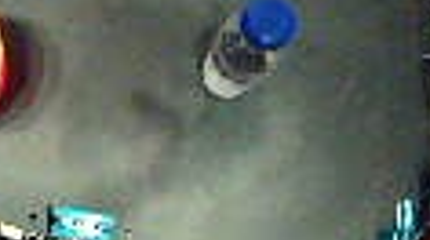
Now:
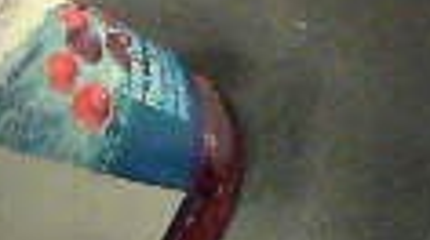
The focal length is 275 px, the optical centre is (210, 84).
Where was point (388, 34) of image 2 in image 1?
out of view
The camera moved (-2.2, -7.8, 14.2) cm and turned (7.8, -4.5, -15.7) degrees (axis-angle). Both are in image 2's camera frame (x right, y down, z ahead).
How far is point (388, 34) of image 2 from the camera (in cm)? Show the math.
Match in image 1: out of view, so can't triangulate
Depth by eye ≈ 34.4 cm
